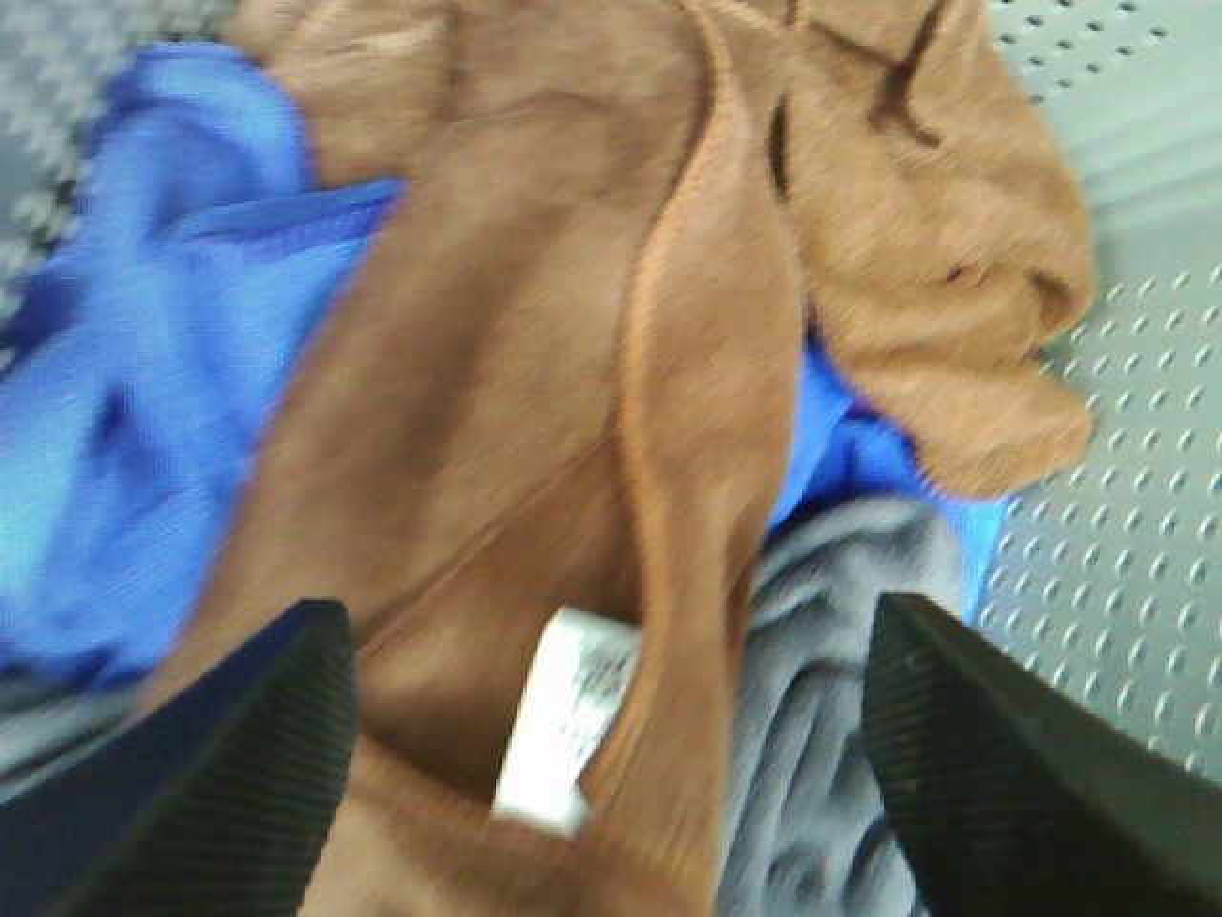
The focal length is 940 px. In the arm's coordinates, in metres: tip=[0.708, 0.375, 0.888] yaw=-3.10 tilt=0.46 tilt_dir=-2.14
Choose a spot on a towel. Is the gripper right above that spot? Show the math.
Towel: at (812, 851)
Where the gripper would land: (514, 588)
Offset right in the image ≈ 0.069 m
Offset up in the image ≈ -0.061 m
Image right, in the arm's axes = (cos(yaw), sin(yaw)) = (cos(-3.10), sin(-3.10)) = (-0.999, -0.042)
Image up, in the arm's axes = (-sin(yaw), cos(yaw)) = (0.042, -0.999)
Move = offset right * image right + offset up * image up = 0.069 * (-0.999, -0.042) + (-0.061) * (0.042, -0.999) = (-0.071, 0.058) m
New position = tip + move = (0.708, 0.375) + (-0.071, 0.058) = (0.637, 0.433) m
Distance to move = sqrt((-0.071)^2 + 0.058^2) = 0.092 m
Lined up (within 0.02 m)? 0.092 >= 0.02, so no
